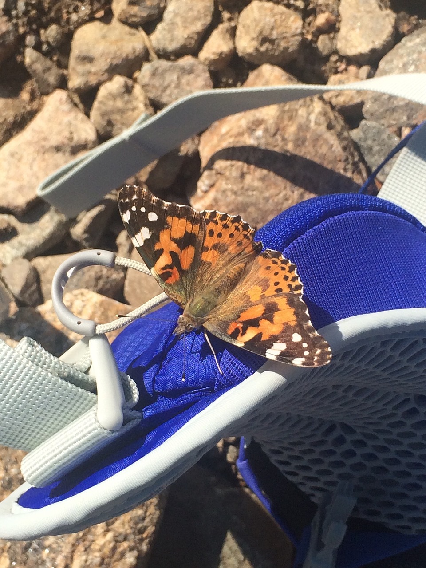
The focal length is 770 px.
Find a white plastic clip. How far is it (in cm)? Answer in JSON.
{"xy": [96, 342], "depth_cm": 13.8}
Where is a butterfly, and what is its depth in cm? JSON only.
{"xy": [223, 279], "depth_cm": 17.3}
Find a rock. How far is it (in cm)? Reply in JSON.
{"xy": [276, 156], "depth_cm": 24.4}
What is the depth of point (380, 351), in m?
0.151
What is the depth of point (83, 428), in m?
0.135
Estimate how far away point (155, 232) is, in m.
0.172
